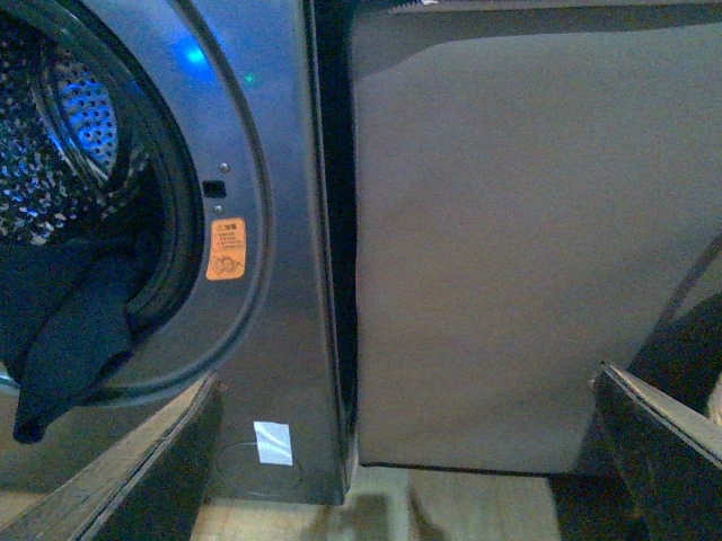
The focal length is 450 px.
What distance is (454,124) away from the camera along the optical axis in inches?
10.99

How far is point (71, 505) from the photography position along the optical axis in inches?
2.46

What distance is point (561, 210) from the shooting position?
30.5 cm

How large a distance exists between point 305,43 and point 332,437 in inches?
14.51

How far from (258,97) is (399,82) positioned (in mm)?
91

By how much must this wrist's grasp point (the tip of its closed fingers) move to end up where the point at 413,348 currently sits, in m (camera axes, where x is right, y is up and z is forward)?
(0.039, -0.043, 0.301)

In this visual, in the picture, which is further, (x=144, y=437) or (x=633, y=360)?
(x=633, y=360)

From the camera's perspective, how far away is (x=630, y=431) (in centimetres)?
8.7

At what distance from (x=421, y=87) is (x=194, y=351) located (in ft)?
1.010

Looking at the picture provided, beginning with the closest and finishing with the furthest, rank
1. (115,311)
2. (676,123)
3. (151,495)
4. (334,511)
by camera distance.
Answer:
(151,495) < (676,123) < (115,311) < (334,511)

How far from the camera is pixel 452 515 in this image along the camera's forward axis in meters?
0.543

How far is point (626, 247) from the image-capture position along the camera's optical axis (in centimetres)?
31.6

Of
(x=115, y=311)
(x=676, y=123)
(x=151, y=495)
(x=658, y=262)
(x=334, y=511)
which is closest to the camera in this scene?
(x=151, y=495)

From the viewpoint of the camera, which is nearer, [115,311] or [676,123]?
[676,123]

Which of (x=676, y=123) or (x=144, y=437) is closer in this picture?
(x=144, y=437)

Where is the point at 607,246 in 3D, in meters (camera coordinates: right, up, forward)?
(0.175, 0.021, 0.318)

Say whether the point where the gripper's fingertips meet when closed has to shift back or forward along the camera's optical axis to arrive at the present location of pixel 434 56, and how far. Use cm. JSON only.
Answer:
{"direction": "forward", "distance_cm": 16.0}

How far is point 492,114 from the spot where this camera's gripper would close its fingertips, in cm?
22.2

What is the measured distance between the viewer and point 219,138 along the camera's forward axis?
0.311 m

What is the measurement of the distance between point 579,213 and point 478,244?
7.0cm

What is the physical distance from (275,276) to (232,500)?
34.4 centimetres

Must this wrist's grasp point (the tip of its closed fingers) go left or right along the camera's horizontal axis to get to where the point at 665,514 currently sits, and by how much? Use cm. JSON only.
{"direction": "right", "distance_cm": 4.6}

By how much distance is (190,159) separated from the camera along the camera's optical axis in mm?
348

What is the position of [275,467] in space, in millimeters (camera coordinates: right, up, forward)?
(-97, -218, 510)

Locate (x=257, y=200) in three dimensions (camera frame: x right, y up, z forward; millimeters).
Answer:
(-76, 56, 331)

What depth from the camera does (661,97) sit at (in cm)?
25.8

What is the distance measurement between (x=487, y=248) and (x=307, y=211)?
0.440 ft
